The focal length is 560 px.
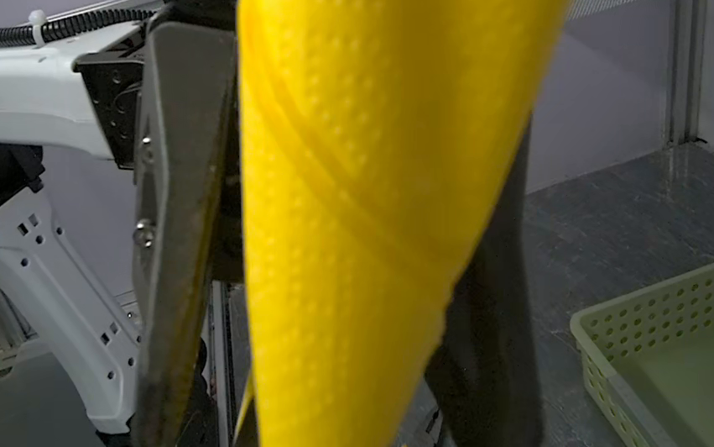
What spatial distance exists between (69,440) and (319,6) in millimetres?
735

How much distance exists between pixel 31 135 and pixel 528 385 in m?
0.292

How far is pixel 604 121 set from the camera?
2.835 feet

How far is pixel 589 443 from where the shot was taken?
57.4 cm

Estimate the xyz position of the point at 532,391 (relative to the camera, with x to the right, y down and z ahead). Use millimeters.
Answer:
(28, 24, 102)

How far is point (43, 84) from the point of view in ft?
0.892

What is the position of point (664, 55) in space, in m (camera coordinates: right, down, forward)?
(0.444, -0.234, 0.836)

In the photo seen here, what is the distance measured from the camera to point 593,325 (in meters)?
0.573

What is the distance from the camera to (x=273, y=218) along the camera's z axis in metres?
0.061

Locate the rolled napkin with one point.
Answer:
[405,55]

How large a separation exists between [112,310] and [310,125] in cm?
45.9

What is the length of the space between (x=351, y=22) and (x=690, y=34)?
3.040 ft

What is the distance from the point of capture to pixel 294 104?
0.055 meters

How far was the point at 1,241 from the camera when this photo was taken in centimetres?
38.9

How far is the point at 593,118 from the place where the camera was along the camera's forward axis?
33.74 inches
